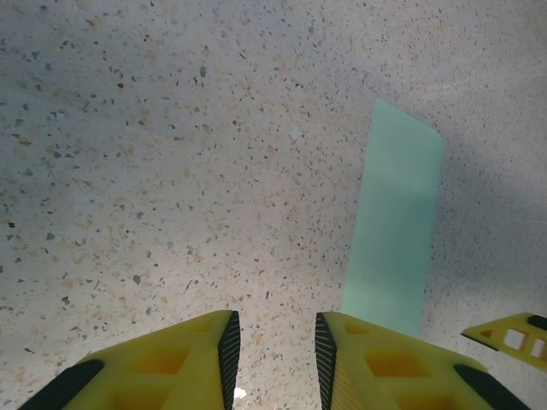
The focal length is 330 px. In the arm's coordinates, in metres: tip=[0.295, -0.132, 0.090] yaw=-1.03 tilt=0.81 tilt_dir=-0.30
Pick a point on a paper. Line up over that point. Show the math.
Paper: at (393, 231)
Where the gripper would land: (173, 280)
Offset right in the image ~ 0.174 m
Offset up in the image ~ 0.019 m
Image right, in the arm's axes = (cos(yaw), sin(yaw)) = (cos(-1.03), sin(-1.03)) = (0.515, -0.857)
Image up, in the arm's axes = (-sin(yaw), cos(yaw)) = (0.857, 0.515)
Move = offset right * image right + offset up * image up = 0.174 * (0.515, -0.857) + 0.019 * (0.857, 0.515) = (0.106, -0.139) m
Target = tip + move = (0.295, -0.132) + (0.106, -0.139) = (0.401, -0.271) m
Distance to move = sqrt(0.106**2 + (-0.139)**2) = 0.175 m
Lined up to begin with (within 0.02 m)? 0.175 >= 0.02, so no
